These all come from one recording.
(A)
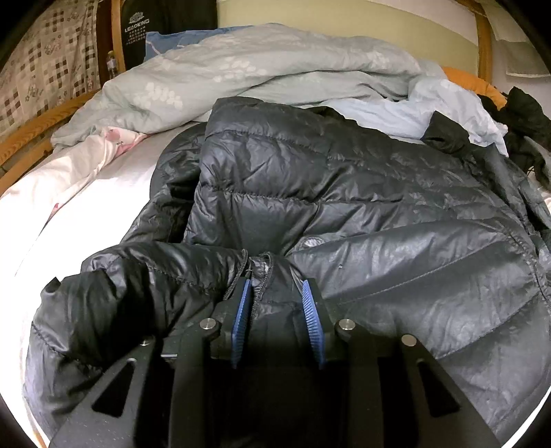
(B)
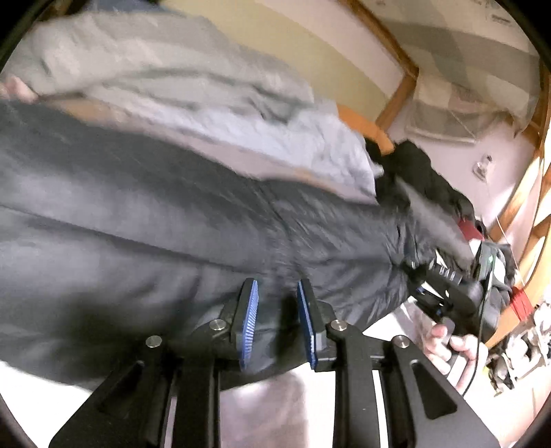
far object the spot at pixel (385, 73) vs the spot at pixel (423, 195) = the spot at pixel (385, 73)
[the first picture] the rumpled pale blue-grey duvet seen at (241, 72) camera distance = 15.7 in
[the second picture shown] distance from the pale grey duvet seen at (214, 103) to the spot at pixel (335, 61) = 32.9 in
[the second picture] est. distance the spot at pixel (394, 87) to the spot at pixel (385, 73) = 5.1 in
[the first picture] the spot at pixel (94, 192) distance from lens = 10.3 in
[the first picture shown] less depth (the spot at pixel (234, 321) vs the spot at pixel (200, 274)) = the spot at pixel (234, 321)
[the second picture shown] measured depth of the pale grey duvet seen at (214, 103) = 17.3 in
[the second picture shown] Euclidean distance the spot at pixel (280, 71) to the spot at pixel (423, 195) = 26.8 in
